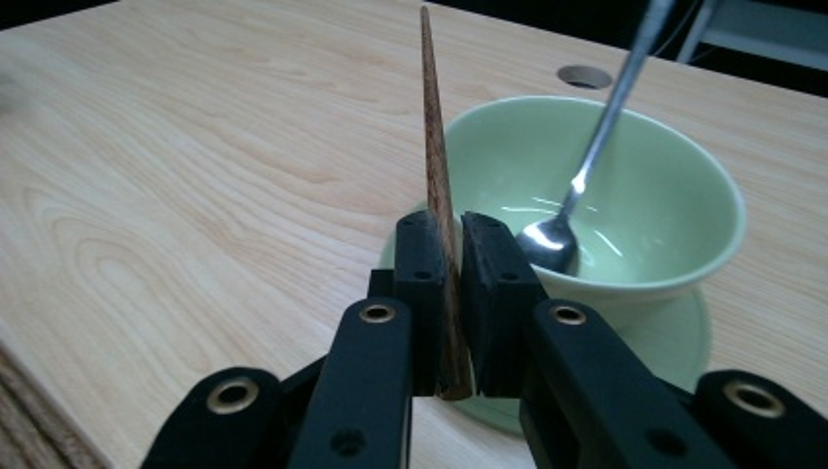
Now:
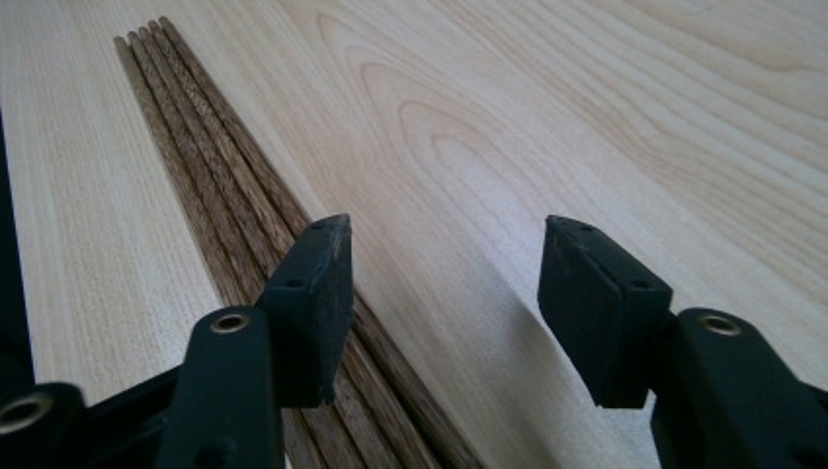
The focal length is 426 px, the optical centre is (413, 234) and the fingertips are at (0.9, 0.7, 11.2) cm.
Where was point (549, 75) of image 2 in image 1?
[186, 206]
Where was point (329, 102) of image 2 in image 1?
[22, 250]
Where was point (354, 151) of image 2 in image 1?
[36, 279]
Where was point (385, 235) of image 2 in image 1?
[49, 327]
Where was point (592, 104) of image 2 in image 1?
[208, 220]
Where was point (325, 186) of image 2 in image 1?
[8, 306]
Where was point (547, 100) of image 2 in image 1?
[181, 222]
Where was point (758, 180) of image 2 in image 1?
[289, 245]
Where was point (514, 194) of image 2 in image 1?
[145, 284]
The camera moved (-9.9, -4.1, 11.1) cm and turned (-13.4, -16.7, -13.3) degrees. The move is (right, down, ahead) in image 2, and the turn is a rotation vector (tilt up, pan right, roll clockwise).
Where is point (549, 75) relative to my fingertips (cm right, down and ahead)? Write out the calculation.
In image 1: (186, 206)
Lens distortion: small
With the camera's turn undone = (186, 206) rotated by (13.4, 16.7, 13.3) degrees = (342, 75)
Disparity in x = 342 - 549 = -207 px
Pixels from centre = 342 - 413 = -71 px
Depth = (focal length * move right - pixels from centre * move ahead) / disparity = (426 * (-9.9) - (-71) * 11.1) / (-207) = (-4217.4 - (-788.1)) / (-207) = -3429.3 / (-207) = 16.6 cm
Right of the camera = (x - centre x) * depth / focal length = (549 - 413) * 16.6 / 426 = 5.3 cm
Down from the camera = (y - centre y) * depth / focal length = (75 - 234) * 16.6 / 426 = -6.2 cm
Offset = (right, down, depth) - fingertips = (5.3, -6.2, 16.6) - (0.9, 0.7, 11.2) = (4.4, -6.9, 5.4) cm
Would closing now pinch that exact spot? no
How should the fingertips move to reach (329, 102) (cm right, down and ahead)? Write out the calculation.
In image 1: (22, 250)
Lens distortion: small
With the camera's turn undone = (22, 250) rotated by (13.4, 16.7, 13.3) degrees = (212, 91)
Disparity in x = 212 - 329 = -117 px
Pixels from centre = 212 - 413 = -201 px
Depth = (focal length * move right - pixels from centre * move ahead) / disparity = (426 * (-9.9) - (-201) * 11.1) / (-117) = (-4217.4 - (-2231.1)) / (-117) = -1986.3 / (-117) = 17.0 cm
Right of the camera = (x - centre x) * depth / focal length = (329 - 413) * 17.0 / 426 = -3.4 cm
Down from the camera = (y - centre y) * depth / focal length = (102 - 234) * 17.0 / 426 = -5.3 cm
Offset = (right, down, depth) - fingertips = (-3.4, -5.3, 17.0) - (0.9, 0.7, 11.2) = (-4.3, -6.0, 5.8) cm
Would closing now pinch that exact spot? no
